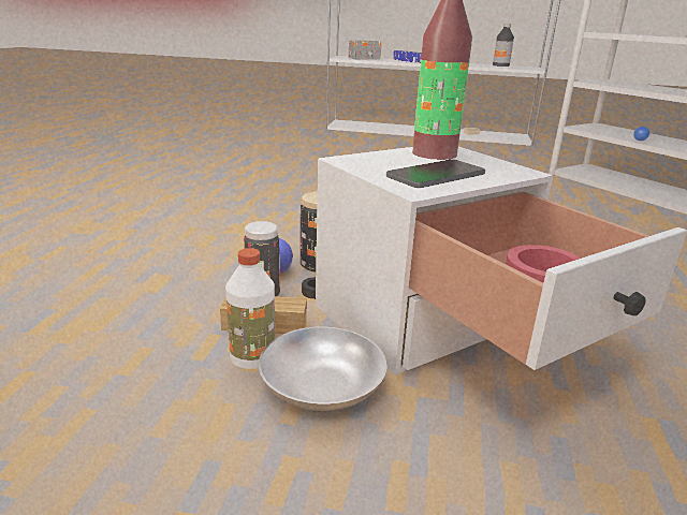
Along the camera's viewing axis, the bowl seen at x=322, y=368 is 78.3 cm out.
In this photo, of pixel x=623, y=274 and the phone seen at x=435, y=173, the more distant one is the phone seen at x=435, y=173.
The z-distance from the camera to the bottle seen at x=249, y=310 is 74.1 cm.
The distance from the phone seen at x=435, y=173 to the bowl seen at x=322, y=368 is 32.9 cm.
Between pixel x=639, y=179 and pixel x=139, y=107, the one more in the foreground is pixel x=639, y=179.
